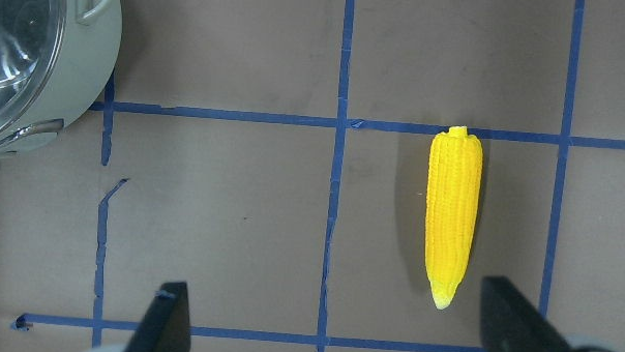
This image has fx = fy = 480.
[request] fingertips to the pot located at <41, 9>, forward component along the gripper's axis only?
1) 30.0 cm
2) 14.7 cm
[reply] 1
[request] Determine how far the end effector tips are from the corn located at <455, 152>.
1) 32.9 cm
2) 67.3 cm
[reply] 1
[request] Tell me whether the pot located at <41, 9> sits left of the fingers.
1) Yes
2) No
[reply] 1
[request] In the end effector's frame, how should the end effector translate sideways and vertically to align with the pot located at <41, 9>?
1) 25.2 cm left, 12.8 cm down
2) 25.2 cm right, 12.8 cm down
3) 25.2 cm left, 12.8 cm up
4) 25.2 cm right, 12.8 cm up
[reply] 3
